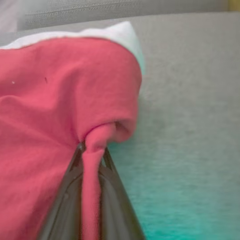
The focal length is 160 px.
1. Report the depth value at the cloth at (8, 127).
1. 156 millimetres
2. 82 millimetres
2.
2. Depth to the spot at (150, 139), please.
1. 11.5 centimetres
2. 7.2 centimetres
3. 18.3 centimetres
1.
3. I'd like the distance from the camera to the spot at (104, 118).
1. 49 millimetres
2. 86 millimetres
2.
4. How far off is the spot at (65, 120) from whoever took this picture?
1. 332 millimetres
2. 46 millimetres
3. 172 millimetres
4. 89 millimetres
4.
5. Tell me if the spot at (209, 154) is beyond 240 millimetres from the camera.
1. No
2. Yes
1.
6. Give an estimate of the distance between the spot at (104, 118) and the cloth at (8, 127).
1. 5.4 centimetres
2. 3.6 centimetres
1.
